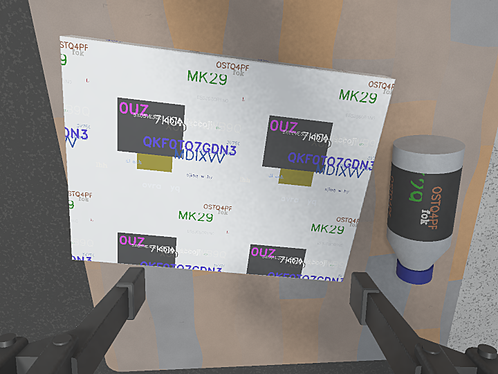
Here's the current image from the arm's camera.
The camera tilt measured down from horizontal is 67°.
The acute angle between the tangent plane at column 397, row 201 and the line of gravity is 19°.
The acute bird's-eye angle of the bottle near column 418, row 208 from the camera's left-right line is 86°.
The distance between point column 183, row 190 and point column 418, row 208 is 0.18 m.
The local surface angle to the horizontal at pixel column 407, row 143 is 90°.
